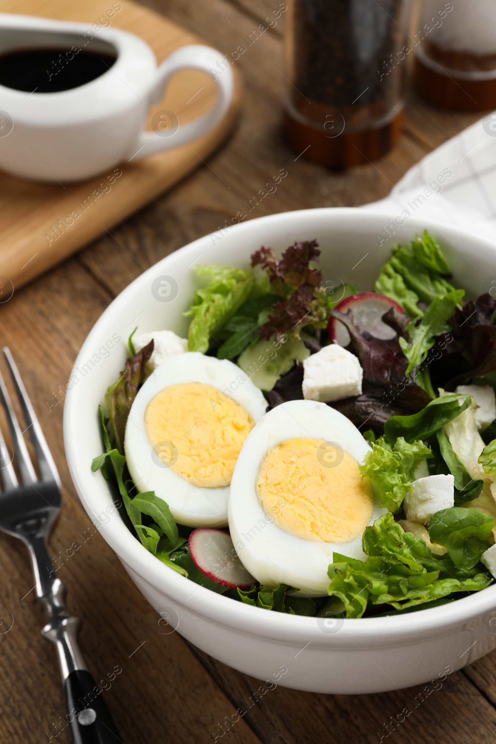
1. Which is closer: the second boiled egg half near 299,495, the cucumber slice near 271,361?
the second boiled egg half
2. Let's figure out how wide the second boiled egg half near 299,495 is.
roughly 4.4 cm
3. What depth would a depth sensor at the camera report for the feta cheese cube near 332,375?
roughly 30.1 cm
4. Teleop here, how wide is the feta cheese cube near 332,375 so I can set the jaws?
roughly 1.8 cm
